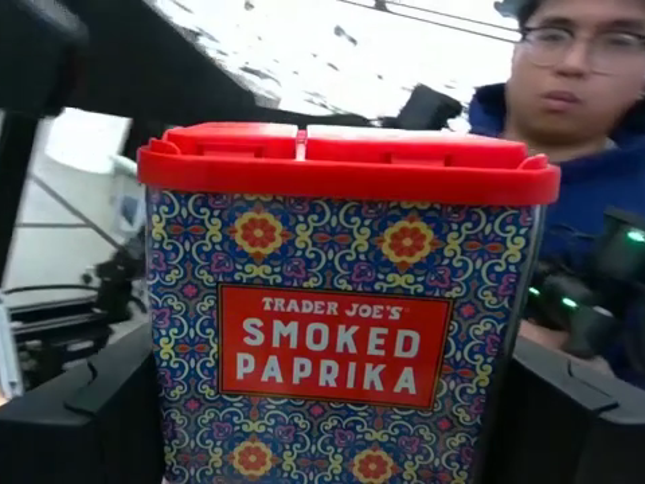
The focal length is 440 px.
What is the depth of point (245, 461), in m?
0.079
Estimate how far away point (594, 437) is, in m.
0.057
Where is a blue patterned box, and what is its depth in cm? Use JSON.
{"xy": [298, 405], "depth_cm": 7.5}
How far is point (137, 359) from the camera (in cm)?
7.4
